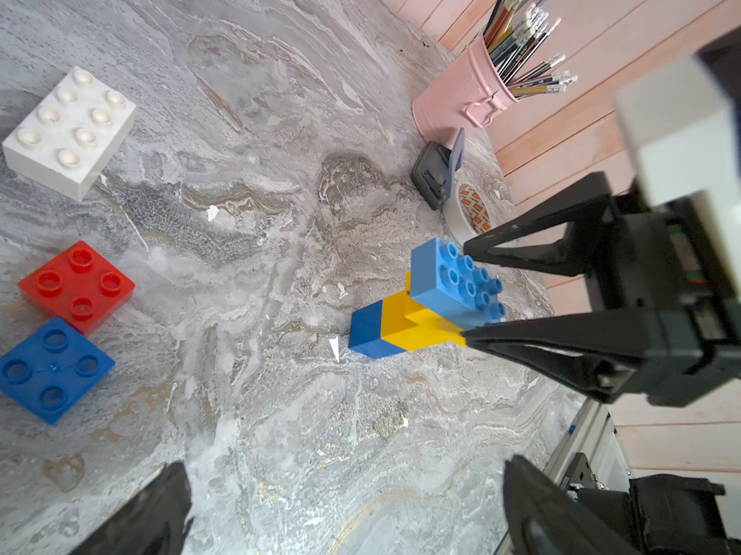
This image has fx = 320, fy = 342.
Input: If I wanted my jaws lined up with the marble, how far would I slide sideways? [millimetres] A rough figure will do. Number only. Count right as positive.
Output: -2
